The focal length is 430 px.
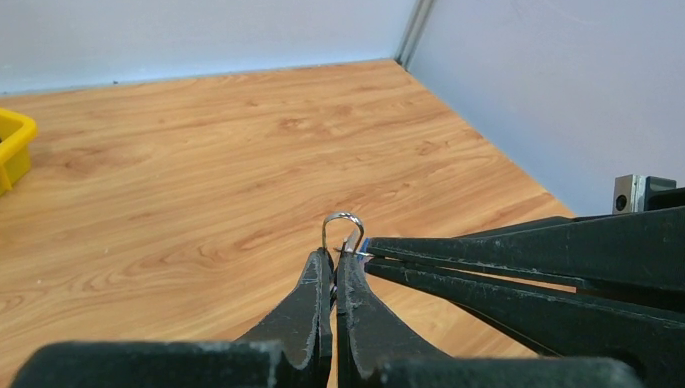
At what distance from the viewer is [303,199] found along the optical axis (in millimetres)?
580

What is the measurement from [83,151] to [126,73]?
0.190 metres

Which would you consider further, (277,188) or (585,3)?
(585,3)

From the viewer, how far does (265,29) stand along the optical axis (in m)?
0.765

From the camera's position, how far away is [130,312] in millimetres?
403

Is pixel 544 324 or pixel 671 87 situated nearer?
pixel 544 324

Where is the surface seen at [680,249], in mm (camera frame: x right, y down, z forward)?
(72, 12, 92)

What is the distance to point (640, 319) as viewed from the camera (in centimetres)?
9.5

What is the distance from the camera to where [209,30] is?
70.6 cm

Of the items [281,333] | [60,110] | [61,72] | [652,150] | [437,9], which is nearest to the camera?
[281,333]

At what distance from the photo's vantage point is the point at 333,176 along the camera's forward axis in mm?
633

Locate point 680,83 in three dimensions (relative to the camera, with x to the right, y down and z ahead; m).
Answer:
(0.495, -0.162, 0.638)

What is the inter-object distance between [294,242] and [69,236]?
0.240 metres

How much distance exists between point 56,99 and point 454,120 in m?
0.670

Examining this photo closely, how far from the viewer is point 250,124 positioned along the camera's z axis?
0.667m

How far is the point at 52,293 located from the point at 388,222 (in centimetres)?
39.3

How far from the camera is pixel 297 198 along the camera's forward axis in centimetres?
57.9

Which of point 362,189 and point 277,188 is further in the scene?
point 362,189

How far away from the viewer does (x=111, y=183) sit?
509mm

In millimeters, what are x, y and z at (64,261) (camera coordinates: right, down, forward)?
(-277, 67, 422)

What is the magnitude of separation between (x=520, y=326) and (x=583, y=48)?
0.763m

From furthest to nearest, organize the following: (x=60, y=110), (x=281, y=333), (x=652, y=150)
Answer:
(x=652, y=150)
(x=60, y=110)
(x=281, y=333)

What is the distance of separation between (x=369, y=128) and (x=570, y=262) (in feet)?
2.148
